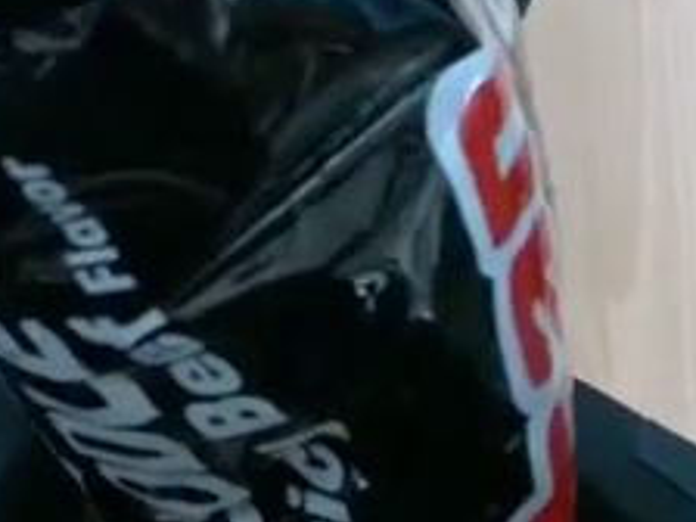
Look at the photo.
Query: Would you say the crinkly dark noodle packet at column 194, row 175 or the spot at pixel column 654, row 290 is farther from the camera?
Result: That would be the spot at pixel column 654, row 290.
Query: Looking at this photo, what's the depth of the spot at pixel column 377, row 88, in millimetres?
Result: 56 millimetres from the camera.
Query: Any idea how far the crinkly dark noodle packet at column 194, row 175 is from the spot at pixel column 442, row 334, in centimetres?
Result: Roughly 1.8 centimetres.
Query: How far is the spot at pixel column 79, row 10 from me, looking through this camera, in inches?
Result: It's 1.9 inches away.
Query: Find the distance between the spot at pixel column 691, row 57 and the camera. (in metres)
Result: It's about 0.307 metres away.
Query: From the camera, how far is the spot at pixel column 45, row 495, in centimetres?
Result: Close to 7.4 centimetres.
